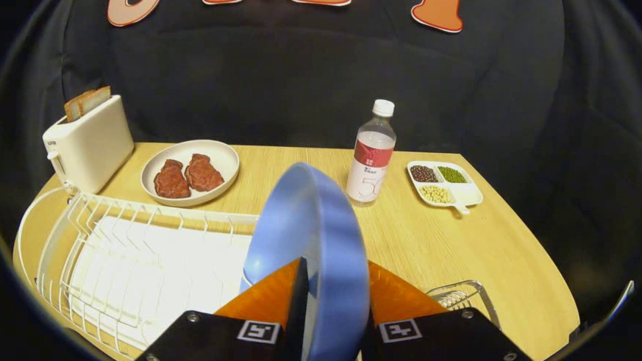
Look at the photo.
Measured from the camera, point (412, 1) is 14.6 inches away.
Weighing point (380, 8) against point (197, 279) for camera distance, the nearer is point (197, 279).
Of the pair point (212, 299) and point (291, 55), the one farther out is point (291, 55).
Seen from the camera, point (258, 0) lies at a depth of 14.6 inches.
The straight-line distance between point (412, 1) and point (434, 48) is 5.9 inches.
